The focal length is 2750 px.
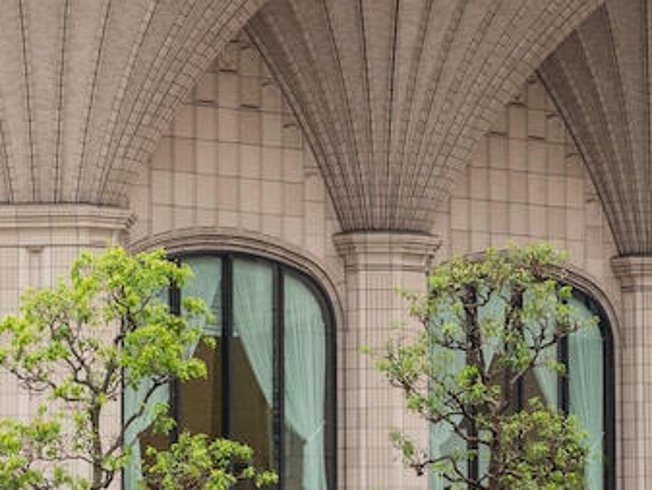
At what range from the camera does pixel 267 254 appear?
49879 mm

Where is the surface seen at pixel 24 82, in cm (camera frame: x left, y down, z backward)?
(492, -266, -4470)

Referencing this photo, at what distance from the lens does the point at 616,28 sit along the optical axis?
52791 millimetres

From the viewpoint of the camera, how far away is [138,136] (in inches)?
1791

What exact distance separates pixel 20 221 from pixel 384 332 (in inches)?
311

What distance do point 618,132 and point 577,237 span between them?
225 centimetres

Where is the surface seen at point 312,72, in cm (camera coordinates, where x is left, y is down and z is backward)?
(25, -309, -4949)

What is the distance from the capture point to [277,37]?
4924 centimetres

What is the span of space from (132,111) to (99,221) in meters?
1.92

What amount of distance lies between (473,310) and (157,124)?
7.10m

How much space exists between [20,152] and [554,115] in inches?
531

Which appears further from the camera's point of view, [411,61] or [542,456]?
[411,61]

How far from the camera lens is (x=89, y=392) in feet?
133

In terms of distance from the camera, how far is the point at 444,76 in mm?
49405

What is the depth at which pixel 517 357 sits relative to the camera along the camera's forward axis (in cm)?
4022

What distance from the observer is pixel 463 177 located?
173ft

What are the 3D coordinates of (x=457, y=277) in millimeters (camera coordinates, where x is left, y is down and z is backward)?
(-1956, 493, -41341)

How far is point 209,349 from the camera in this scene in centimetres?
4922

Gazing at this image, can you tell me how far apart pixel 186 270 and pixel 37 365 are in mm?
2560

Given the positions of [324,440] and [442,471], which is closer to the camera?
[442,471]
